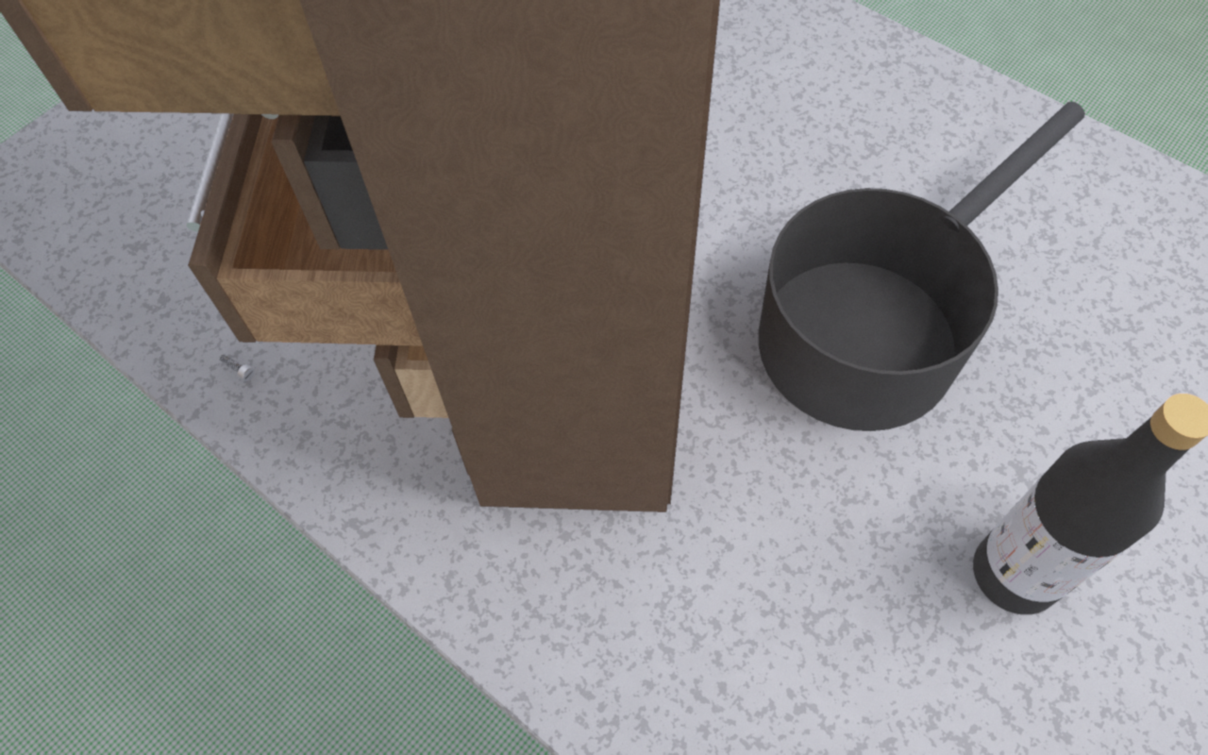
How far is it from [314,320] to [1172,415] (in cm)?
55.0

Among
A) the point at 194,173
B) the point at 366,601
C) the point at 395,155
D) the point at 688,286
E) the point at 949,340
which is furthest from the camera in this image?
the point at 366,601

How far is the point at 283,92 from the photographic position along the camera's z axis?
48.6 centimetres

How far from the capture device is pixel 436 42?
16.62 inches

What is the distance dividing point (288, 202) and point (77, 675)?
1.20 m

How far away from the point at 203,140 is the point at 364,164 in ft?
2.40

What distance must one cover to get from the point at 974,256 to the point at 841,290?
14.1 cm

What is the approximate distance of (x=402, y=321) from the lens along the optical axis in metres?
0.67

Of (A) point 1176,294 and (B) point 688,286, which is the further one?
(A) point 1176,294

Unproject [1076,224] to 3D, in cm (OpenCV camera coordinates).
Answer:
(49.7, -16.1, 103.6)

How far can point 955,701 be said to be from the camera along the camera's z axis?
80.4cm

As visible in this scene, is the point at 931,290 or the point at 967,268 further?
the point at 931,290

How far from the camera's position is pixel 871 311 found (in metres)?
0.98

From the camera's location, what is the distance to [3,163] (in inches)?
43.73

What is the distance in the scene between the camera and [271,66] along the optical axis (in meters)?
0.47

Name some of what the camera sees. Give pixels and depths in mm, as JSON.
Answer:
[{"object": "pot", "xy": [884, 295], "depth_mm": 993}, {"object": "bottle", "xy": [1085, 511], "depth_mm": 673}]

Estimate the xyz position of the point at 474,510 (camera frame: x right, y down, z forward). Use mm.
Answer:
(-118, 121, 895)

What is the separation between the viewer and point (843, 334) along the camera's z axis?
0.97 meters
